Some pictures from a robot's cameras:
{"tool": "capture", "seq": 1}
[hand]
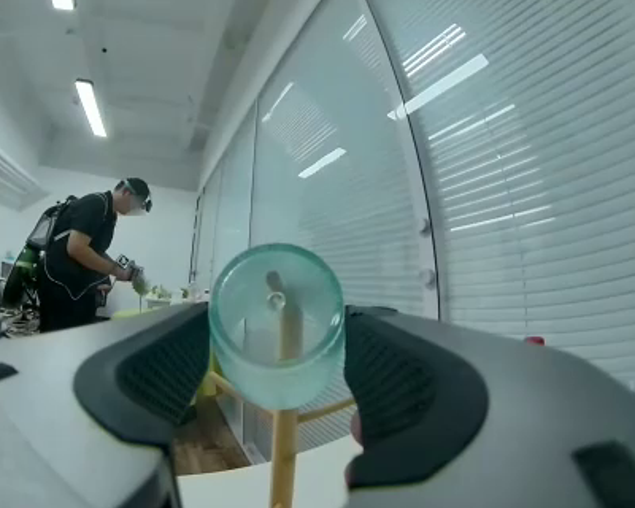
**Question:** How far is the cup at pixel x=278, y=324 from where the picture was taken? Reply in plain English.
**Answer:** The cup at pixel x=278, y=324 sits about 10.2 cm away.

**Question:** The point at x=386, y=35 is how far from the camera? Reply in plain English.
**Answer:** Maybe 54.7 cm.

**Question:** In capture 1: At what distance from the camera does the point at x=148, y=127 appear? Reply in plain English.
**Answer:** 298.1 cm from the camera.

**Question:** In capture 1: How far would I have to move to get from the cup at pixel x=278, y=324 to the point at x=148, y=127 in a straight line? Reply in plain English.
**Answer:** The distance is about 448.2 cm.

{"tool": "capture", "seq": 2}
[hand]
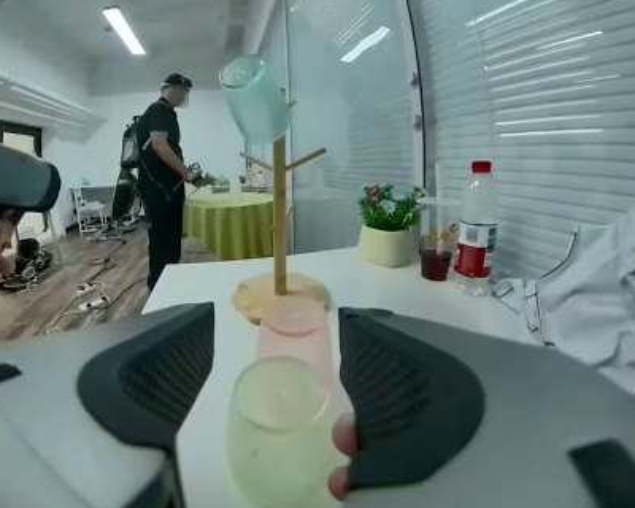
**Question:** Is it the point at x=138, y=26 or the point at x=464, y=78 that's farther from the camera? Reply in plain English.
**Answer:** The point at x=138, y=26, by depth.

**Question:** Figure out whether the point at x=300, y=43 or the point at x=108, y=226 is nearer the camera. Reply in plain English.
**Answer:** The point at x=300, y=43, by the look of it.

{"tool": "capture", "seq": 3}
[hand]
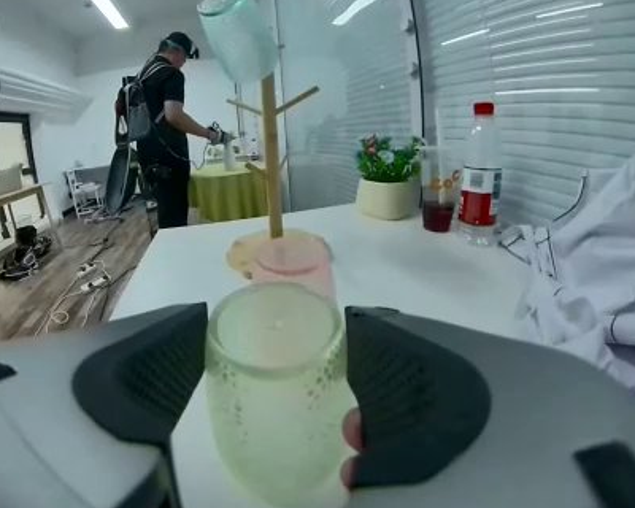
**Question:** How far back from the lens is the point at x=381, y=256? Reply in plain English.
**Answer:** Maybe 38.2 cm.

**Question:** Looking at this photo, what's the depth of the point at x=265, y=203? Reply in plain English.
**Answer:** It's 171.7 cm away.

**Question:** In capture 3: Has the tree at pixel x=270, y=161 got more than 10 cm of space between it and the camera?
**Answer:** yes

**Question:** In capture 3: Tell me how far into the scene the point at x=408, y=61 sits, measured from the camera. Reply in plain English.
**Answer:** 43.7 cm, roughly.

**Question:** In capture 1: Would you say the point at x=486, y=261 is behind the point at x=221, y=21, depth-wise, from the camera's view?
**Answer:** no

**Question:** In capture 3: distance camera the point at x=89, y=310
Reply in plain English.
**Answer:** 115.6 cm, roughly.

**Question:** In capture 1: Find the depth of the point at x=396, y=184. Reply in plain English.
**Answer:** About 57.8 cm.

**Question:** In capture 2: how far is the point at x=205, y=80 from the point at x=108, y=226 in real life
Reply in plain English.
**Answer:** Around 302.5 cm.

